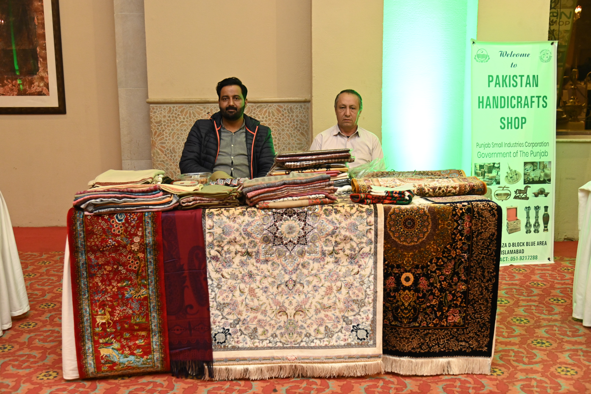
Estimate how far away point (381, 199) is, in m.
2.350
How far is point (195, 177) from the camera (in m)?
2.990
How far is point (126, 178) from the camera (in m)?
2.508
